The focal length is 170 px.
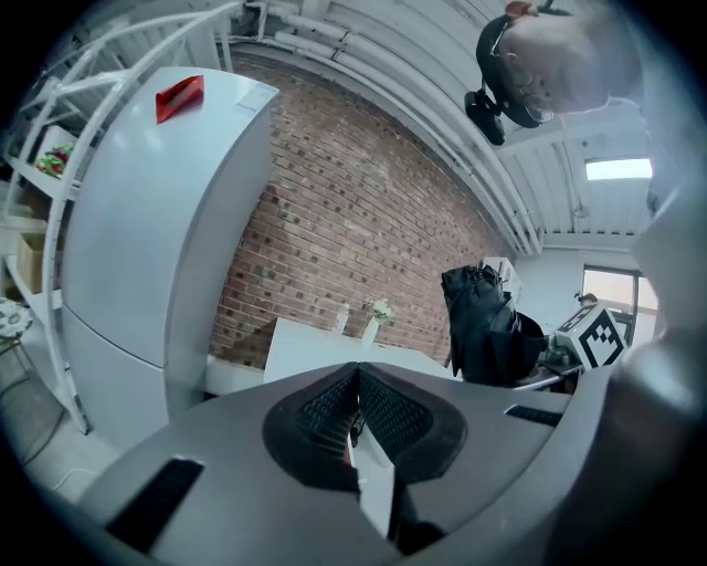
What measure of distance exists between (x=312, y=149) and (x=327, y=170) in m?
0.174

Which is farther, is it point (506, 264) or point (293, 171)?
point (506, 264)

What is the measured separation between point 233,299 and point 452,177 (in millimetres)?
2103

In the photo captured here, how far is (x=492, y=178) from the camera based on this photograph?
1239 mm

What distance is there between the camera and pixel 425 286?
4.473ft

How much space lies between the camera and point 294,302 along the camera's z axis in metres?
0.964

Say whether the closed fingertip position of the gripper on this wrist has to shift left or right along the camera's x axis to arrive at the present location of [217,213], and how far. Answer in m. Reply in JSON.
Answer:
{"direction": "left", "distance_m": 0.425}

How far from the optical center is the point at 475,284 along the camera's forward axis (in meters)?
0.166

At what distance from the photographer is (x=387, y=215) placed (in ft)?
3.725

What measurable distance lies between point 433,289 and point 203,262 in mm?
1541

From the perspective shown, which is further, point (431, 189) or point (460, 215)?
point (460, 215)

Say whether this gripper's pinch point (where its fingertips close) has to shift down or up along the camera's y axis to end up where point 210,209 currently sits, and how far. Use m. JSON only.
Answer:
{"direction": "up", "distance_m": 0.251}

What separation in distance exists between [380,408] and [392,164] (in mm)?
1436

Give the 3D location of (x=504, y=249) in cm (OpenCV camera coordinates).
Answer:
(226.8, -50.7, 203.4)

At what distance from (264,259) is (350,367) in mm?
939

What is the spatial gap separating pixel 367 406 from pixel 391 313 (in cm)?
93.8

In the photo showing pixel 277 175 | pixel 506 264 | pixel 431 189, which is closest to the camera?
pixel 277 175

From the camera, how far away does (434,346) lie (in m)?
1.525

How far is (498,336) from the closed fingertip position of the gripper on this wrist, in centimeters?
12.6

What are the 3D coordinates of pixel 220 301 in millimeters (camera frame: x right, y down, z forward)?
(-765, 107, 790)

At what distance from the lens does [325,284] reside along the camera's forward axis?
3.365ft

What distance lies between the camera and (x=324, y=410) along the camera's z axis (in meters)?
0.072

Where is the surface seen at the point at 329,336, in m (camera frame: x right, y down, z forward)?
(-0.158, 0.330, 0.978)

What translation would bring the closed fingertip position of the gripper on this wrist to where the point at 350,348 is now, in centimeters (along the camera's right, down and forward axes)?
(-3.8, 33.1, 81.5)

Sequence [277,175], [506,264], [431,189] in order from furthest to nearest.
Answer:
[506,264] > [431,189] > [277,175]

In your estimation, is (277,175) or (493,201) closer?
(277,175)

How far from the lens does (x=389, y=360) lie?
0.950 metres
